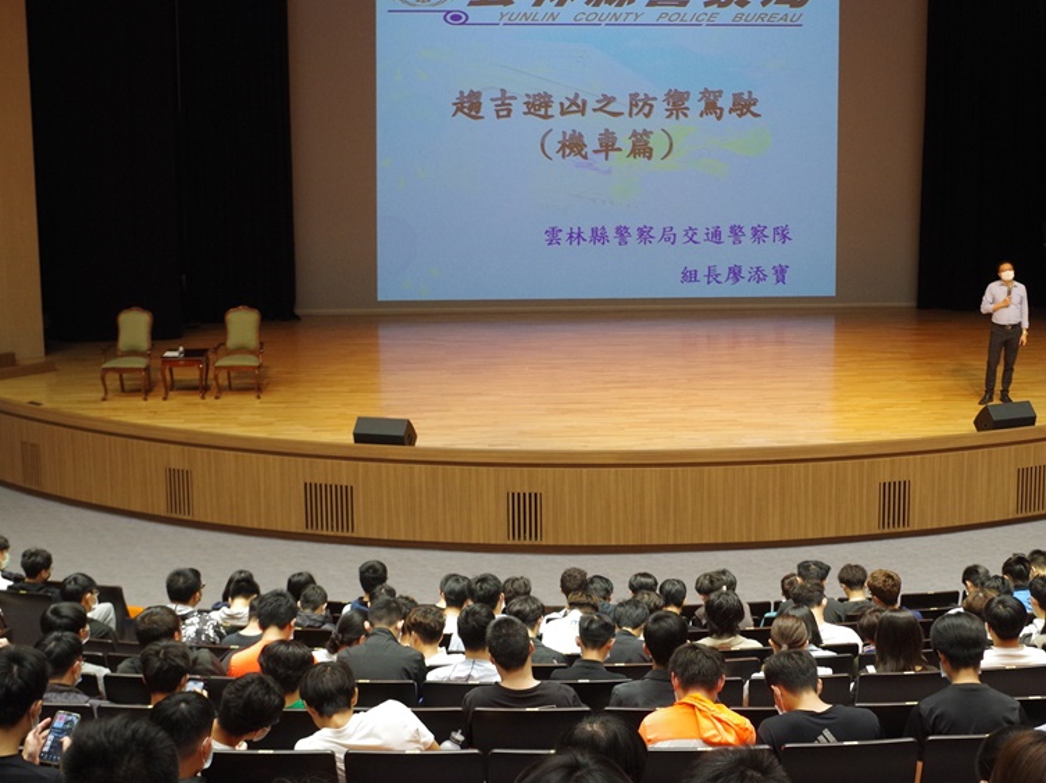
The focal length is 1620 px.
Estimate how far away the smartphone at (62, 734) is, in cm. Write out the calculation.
Edge pixels: (70, 711), (45, 765)
True size across the line of sight ≈ 18.5 cm
Size in the image = √((70 − 45)² + (765 − 711)²) = 60 px
Distance from the camera = focal length × true size ÷ size in the image = 1620 × 18.5 ÷ 60 = 499.5 cm
